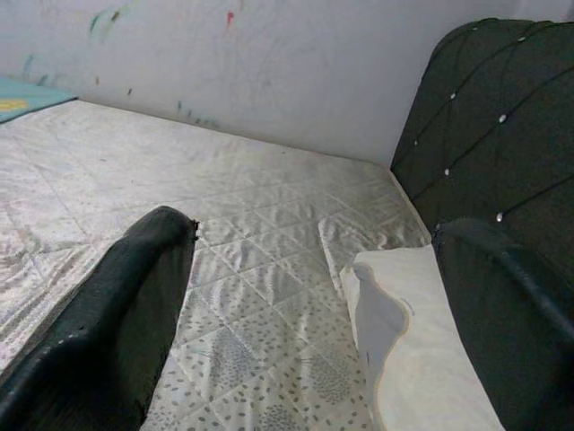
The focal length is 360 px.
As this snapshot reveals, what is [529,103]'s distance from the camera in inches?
28.51

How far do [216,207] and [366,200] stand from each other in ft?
1.50

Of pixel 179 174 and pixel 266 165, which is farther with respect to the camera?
pixel 266 165

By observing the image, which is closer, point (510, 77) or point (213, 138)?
point (510, 77)

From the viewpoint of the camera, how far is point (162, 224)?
0.08 meters

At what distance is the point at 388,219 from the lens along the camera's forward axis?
1020 millimetres

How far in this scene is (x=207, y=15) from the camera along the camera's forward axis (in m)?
1.20

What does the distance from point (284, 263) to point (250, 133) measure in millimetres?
746

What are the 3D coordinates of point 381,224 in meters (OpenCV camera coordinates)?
(0.248, 0.035, 0.986)

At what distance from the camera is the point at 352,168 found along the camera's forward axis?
1.29 metres

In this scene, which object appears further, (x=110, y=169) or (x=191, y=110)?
(x=191, y=110)

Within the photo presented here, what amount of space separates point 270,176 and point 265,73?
41.7 centimetres

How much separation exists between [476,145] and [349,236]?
1.207ft

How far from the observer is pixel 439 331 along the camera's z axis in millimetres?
464

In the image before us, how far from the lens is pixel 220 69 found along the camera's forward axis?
50.17 inches

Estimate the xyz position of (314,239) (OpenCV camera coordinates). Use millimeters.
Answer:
(59, 64, 855)

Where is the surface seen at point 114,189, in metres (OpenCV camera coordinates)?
(-0.403, -0.050, 0.844)

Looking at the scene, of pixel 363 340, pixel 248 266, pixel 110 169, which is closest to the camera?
pixel 363 340

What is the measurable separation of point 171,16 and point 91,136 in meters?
0.49

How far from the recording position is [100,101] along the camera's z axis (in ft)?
4.38

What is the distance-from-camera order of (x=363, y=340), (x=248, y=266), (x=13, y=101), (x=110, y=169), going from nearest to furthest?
(x=363, y=340), (x=248, y=266), (x=110, y=169), (x=13, y=101)

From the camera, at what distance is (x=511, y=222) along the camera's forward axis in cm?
71.1

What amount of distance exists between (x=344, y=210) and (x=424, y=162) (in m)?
0.31
